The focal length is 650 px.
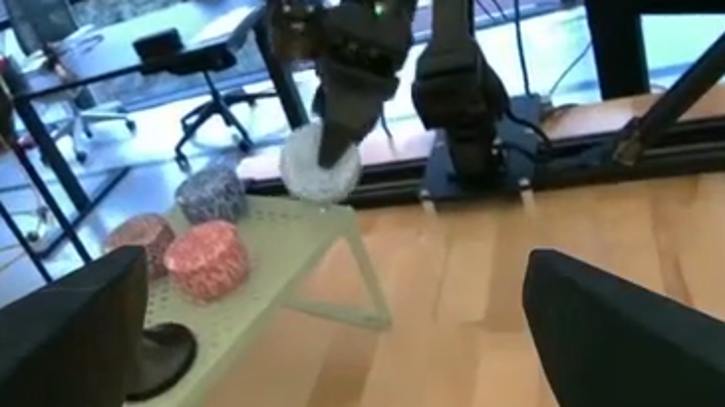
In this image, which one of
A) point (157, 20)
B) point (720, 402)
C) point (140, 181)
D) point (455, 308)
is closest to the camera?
point (720, 402)

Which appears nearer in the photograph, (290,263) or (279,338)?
(290,263)

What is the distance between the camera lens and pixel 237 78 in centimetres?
359.3

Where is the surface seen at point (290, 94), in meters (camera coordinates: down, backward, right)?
(-0.440, -2.555, -0.291)

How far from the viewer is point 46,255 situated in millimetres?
2947

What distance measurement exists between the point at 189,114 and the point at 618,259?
3.252 meters

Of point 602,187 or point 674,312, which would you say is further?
point 602,187

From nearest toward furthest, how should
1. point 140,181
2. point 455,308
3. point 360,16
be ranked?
point 360,16 < point 455,308 < point 140,181

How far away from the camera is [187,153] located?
3439 millimetres

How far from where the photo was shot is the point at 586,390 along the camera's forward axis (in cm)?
9.5

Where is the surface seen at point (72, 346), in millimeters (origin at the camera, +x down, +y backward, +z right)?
(17, -75, -35)

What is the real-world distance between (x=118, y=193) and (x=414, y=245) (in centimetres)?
289.8

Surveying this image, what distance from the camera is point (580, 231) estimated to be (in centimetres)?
66.2

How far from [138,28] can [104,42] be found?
0.177m

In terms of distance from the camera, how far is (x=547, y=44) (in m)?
2.985

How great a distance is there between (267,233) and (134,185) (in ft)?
9.788

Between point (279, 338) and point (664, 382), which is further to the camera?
point (279, 338)

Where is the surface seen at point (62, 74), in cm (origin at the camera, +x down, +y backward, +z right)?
(-50.2, -235.1, -116.8)

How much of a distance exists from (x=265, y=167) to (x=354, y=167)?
0.459m

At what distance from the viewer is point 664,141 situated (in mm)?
711

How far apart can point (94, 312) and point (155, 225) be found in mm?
496

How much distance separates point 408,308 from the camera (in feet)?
2.106

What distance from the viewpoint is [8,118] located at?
0.351 m
